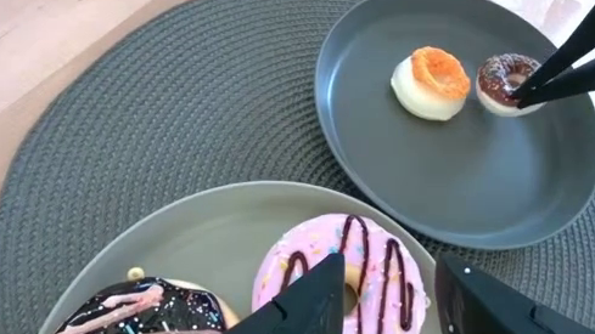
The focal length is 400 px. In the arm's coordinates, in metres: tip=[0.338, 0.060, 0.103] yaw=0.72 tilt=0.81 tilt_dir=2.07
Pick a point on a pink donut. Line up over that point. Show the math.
Pink donut: pixel (355, 299)
Spot straight below the gripper: (326, 327)
Gap right in the picture ≈ 0.011 m
Gap up in the picture ≈ 0.011 m
Picture right, in the arm's axes = (cos(yaw), sin(yaw)) = (cos(0.72), sin(0.72)) = (0.752, 0.659)
Picture up, in the arm's axes = (-sin(yaw), cos(yaw)) = (-0.659, 0.752)
Move = gap right · picture right + gap up · picture up = 0.011 · (0.752, 0.659) + 0.011 · (-0.659, 0.752) = (0.001, 0.016) m
Goal = tip + move = (0.338, 0.060) + (0.001, 0.016) = (0.339, 0.076) m
Distance to move = √(0.001² + 0.016²) = 0.016 m
Already lined up (within 0.02 m)? 0.016 < 0.02, so yes
